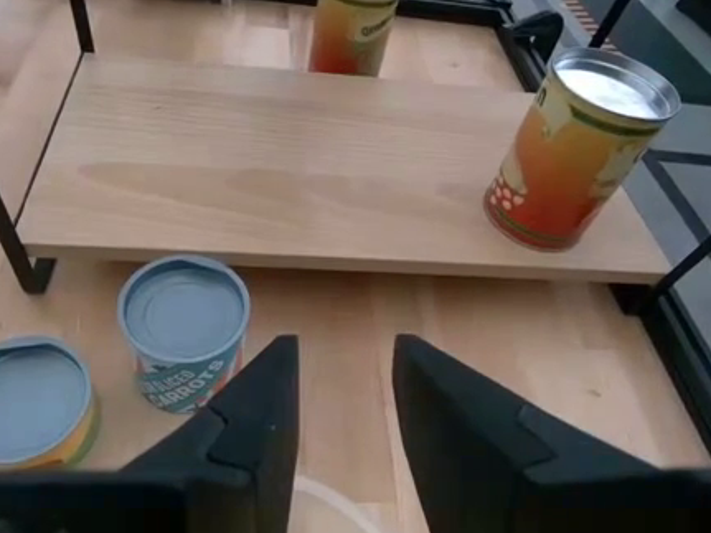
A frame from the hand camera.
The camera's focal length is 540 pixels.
farther one between pixel (452, 68) and pixel (431, 263): pixel (452, 68)
camera range to pixel (169, 162): 13 in
lens-to-pixel (88, 101) distance: 14 in
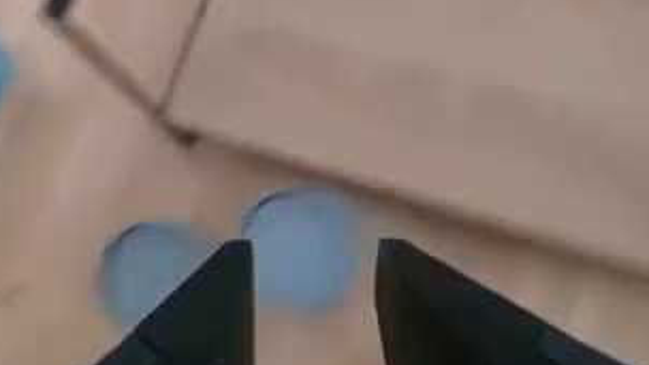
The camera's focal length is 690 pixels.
camera range to pixel (203, 116): 15 in
lens-to-pixel (321, 150) distance: 15 in
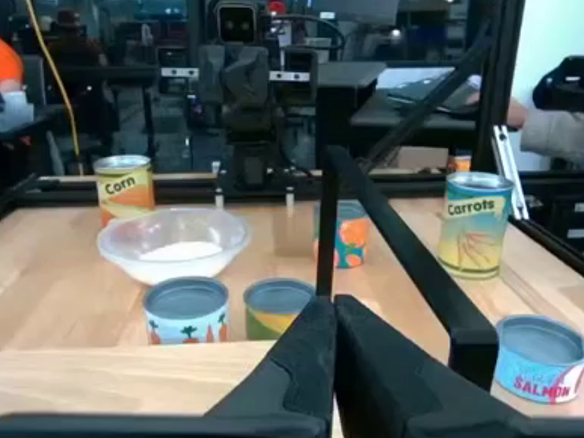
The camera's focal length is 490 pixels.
camera range to pixel (225, 379): 12 in
lens-to-pixel (17, 130) distance: 72 in
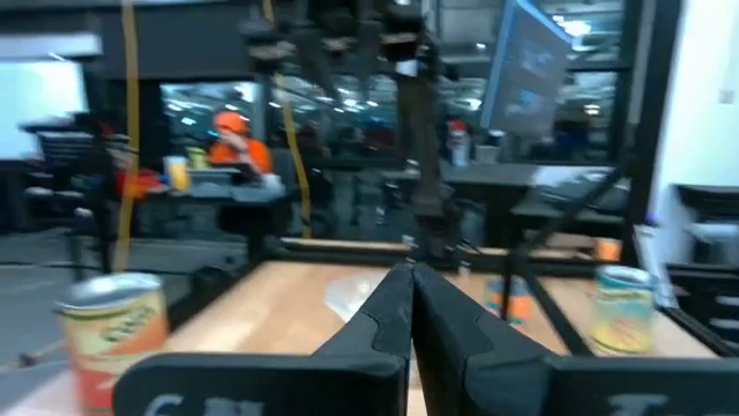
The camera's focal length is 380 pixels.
camera range to pixel (23, 101): 132 in
lens-to-pixel (575, 283) distance: 28 in
